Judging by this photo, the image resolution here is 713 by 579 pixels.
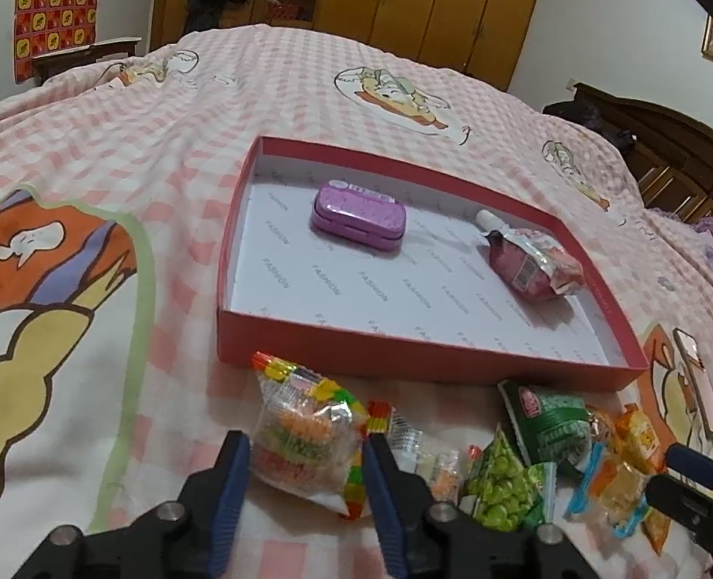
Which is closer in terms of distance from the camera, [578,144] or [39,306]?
[39,306]

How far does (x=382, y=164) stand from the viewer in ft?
0.88

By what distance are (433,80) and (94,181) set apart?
87.6 cm

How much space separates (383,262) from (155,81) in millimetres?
538

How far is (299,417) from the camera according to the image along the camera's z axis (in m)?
0.11

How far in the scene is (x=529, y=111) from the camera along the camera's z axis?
954 millimetres

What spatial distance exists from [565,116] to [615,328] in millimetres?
1514

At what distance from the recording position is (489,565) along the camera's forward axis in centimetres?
5.3

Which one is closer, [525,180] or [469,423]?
[469,423]

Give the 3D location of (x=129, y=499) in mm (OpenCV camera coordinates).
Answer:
(-76, 69, 91)

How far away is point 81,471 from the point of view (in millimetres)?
89

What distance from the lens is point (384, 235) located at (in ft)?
0.72

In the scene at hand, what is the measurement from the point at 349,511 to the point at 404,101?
74.7 centimetres

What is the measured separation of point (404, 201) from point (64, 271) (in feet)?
0.78

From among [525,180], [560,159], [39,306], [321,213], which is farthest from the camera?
[560,159]

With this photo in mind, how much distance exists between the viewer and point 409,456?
0.12 m

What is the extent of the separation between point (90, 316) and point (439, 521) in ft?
0.49

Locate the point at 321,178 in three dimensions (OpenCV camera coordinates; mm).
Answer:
(-24, -83, 263)

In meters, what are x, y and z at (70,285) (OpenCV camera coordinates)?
(-0.131, -0.008, 0.133)

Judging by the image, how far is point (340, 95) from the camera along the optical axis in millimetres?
581

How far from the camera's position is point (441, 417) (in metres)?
0.16

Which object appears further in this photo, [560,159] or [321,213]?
[560,159]

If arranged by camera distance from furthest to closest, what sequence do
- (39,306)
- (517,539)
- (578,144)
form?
(578,144), (39,306), (517,539)
